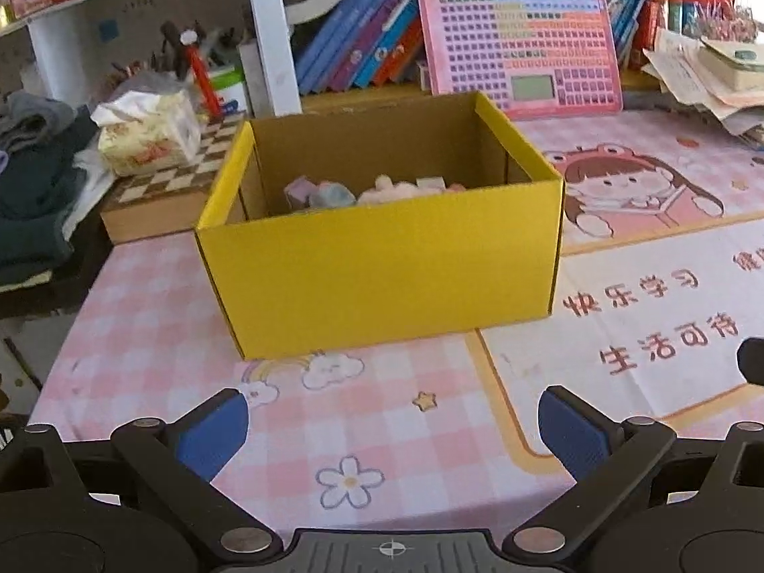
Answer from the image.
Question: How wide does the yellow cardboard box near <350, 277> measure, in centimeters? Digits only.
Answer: 23.8

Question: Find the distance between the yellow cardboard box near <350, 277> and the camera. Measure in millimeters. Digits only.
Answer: 332

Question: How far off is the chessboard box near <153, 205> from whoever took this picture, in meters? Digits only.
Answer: 0.517

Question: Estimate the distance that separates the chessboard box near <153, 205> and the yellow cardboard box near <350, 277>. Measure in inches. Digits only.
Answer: 12.5

